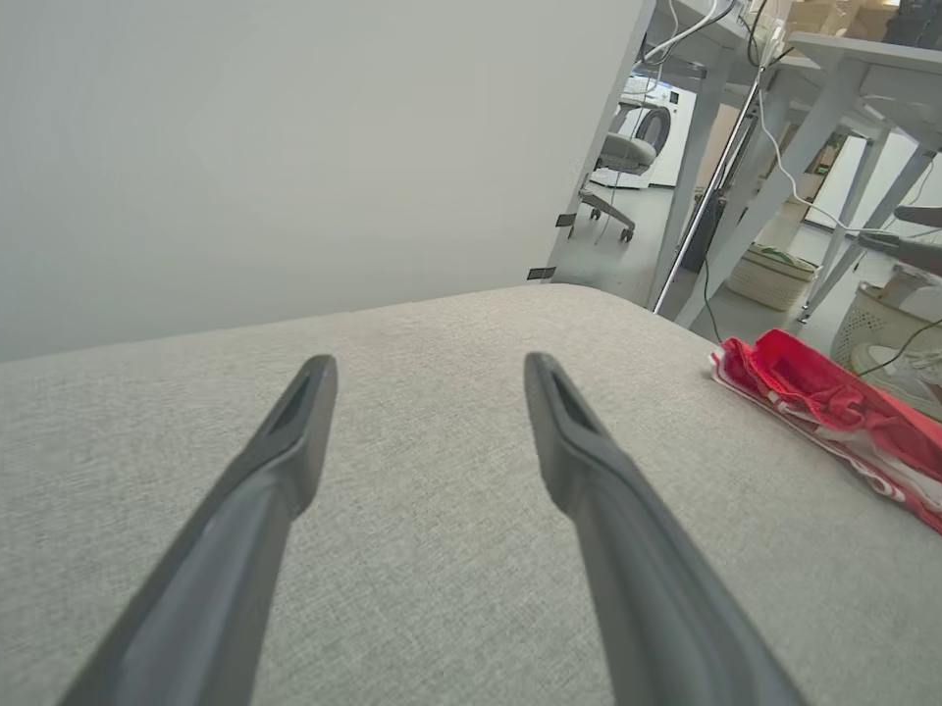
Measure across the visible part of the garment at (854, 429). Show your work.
Real size ≈ 5.4 cm
Edge pixels: (837, 456), (880, 391)
Size in the image = √((880 - 837)² + (456 - 391)²) = 78 px
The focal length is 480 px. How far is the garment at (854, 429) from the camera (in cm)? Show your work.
Distance from the camera = focal length · real size / size in the image = 480 · 5.4 / 78 = 33.2 cm
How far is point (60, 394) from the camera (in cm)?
23.9
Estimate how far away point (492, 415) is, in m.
0.286
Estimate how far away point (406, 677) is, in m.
0.151
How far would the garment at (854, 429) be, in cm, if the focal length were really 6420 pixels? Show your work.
Distance from the camera = focal length · real size / size in the image = 6420 · 5.4 / 78 = 444.5 cm
